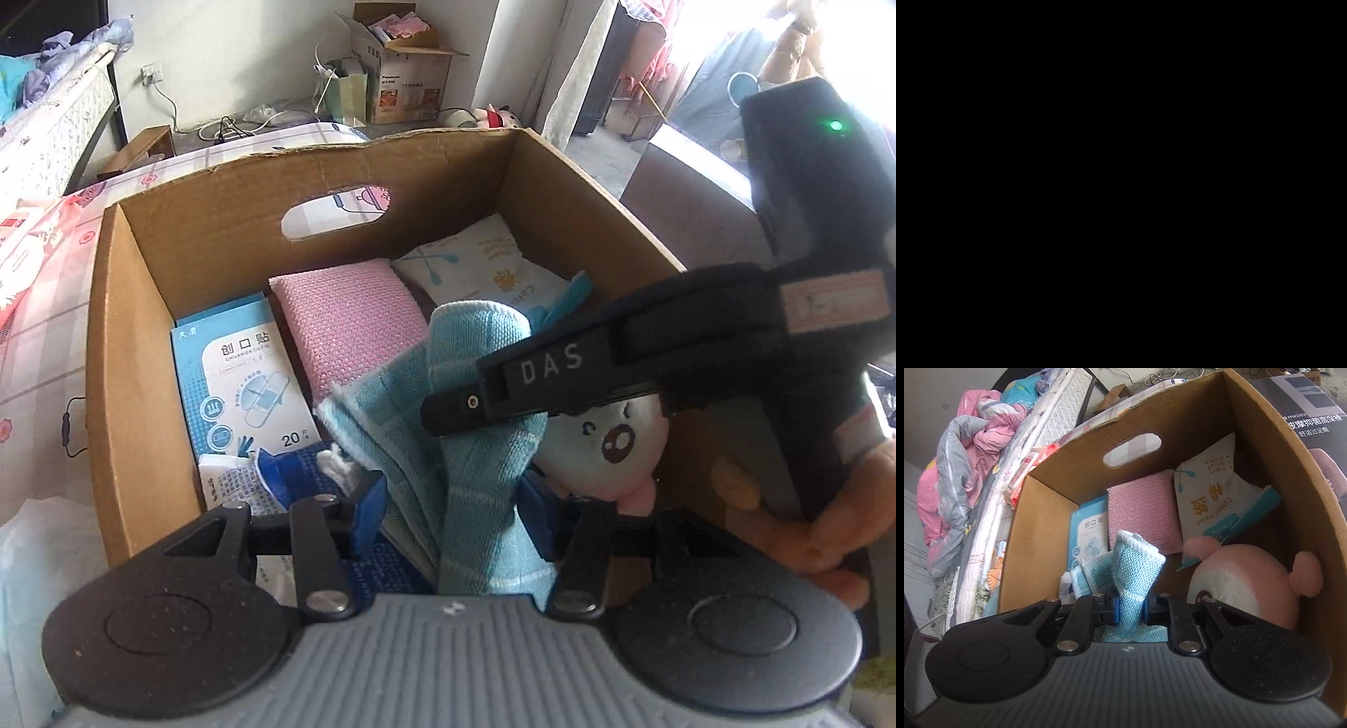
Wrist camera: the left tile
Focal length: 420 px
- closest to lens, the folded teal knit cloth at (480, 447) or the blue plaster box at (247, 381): the folded teal knit cloth
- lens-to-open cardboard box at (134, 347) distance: 14.0 centimetres
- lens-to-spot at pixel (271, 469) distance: 17.0 centimetres
